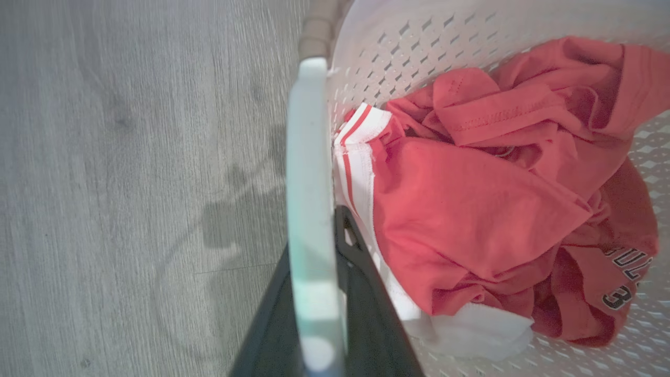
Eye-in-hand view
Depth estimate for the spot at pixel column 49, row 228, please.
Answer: 0.249m.
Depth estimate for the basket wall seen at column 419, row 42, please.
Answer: 0.134m.
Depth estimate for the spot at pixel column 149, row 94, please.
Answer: 0.263m.
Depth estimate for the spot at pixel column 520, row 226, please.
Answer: 0.154m.
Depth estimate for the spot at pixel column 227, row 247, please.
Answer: 0.263m.
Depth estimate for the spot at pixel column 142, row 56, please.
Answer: 0.265m.
